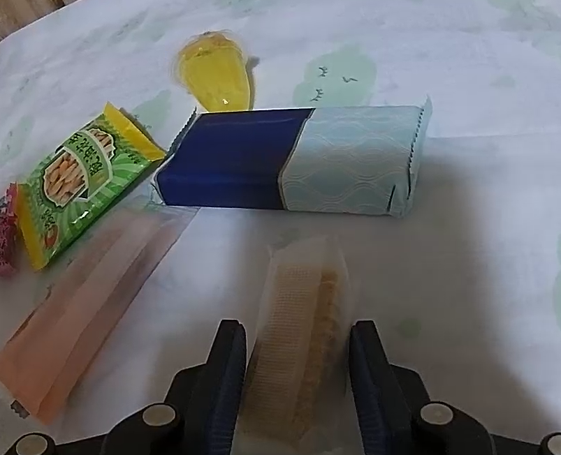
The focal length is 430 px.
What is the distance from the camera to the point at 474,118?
0.575 feet

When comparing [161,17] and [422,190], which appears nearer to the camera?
[422,190]

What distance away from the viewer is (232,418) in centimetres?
9.3

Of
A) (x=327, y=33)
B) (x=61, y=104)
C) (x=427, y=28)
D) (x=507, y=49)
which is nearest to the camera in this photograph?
(x=507, y=49)

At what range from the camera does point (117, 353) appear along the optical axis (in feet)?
0.502

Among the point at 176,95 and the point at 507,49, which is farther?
the point at 176,95

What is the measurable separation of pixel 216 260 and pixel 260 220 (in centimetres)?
2.4

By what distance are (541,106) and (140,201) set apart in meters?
0.200

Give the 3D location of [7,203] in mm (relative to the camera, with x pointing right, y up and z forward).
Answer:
(-169, 14, 227)

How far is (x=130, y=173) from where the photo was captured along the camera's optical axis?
0.670ft

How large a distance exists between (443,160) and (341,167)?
0.151 feet

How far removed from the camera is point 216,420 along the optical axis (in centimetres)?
8.1

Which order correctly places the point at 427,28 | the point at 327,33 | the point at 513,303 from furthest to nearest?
the point at 327,33, the point at 427,28, the point at 513,303

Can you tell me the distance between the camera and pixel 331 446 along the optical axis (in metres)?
0.101

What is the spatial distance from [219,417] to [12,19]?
138.8 centimetres

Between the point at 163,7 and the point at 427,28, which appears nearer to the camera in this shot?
the point at 427,28

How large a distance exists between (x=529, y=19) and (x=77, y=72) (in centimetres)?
37.9

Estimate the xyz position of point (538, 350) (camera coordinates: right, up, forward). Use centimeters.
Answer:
(7.8, -3.8, 10.9)

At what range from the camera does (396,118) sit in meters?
0.165

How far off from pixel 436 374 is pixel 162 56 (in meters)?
0.300

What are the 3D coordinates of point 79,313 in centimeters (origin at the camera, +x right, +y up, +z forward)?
(-8.0, -3.4, 15.4)

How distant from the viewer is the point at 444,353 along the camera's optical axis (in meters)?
0.119

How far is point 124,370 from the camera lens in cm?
14.7
